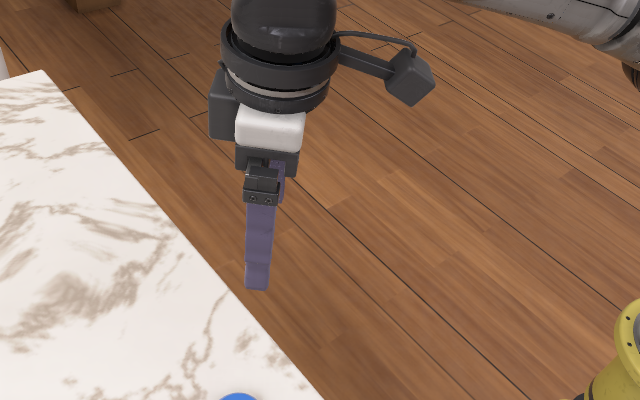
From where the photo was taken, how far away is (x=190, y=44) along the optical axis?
2659 mm

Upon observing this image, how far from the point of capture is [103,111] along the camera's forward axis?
2243mm

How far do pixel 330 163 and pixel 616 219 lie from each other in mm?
1120

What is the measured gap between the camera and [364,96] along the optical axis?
254.4 centimetres

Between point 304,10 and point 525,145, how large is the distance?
233.0 cm

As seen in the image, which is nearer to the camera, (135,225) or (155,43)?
(135,225)

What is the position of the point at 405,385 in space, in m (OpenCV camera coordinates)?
(0.239, 0.518, 1.588)

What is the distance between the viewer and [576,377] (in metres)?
1.676

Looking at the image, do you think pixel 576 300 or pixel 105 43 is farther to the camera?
pixel 105 43

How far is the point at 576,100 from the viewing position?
2748mm

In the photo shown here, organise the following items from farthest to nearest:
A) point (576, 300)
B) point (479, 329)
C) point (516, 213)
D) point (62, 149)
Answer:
point (516, 213), point (576, 300), point (479, 329), point (62, 149)

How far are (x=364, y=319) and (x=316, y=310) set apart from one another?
0.148 metres

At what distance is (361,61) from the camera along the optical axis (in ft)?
1.101

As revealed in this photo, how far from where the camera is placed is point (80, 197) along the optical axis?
0.718m

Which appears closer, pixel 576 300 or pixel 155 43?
pixel 576 300

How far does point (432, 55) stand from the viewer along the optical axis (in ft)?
9.422

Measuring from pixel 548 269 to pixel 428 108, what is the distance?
3.028 ft

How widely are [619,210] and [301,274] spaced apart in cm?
131.3

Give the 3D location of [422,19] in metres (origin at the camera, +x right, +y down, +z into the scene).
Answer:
(0.565, -0.994, 3.130)

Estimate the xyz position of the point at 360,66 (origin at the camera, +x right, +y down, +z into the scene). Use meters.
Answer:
(0.024, -0.079, 0.338)

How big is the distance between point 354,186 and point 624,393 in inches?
56.57

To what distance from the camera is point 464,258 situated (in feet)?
6.385

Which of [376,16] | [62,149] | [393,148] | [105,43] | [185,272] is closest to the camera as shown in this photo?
[185,272]
